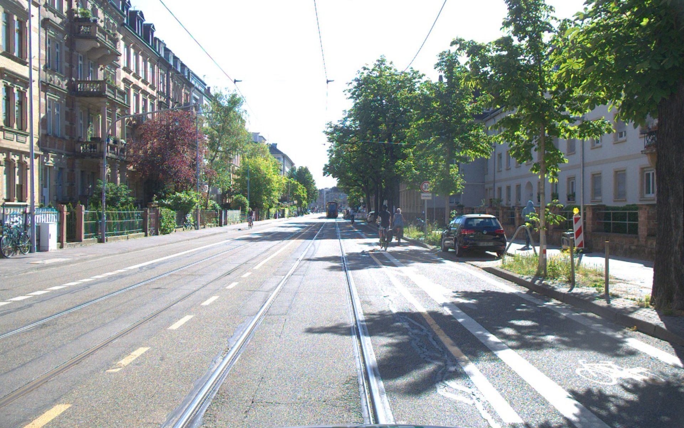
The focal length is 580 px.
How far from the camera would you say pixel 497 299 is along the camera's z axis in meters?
9.92

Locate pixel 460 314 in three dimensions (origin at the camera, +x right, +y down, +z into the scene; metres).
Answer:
(1.65, 1.45, 8.42)

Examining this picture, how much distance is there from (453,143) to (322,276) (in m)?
15.5

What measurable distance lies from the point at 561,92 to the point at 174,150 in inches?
1347

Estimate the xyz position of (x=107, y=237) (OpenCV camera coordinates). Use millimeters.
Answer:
(-11293, 1222, 27018)

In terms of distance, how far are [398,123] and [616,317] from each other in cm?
4050

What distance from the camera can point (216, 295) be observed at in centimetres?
1000

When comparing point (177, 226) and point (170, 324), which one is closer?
point (170, 324)

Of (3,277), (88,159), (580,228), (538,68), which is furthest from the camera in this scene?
(88,159)

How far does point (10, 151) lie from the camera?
1153 inches

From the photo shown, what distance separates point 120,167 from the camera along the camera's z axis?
4038cm

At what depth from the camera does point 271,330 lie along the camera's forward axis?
7.11 metres

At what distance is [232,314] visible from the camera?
8198 mm

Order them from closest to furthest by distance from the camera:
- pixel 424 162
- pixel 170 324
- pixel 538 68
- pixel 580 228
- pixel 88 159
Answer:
pixel 170 324 → pixel 538 68 → pixel 580 228 → pixel 424 162 → pixel 88 159

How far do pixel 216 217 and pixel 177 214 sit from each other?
12.6 m

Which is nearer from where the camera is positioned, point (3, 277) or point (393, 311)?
point (393, 311)

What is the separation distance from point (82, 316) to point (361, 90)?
4269 centimetres

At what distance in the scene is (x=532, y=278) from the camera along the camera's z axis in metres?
12.4

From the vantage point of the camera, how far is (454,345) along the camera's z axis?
6467 millimetres

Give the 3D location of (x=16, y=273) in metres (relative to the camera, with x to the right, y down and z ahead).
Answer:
(-8.18, 1.47, 14.20)

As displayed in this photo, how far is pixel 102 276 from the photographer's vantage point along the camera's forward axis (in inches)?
507

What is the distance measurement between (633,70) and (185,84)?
60327 millimetres

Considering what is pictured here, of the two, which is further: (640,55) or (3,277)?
(3,277)
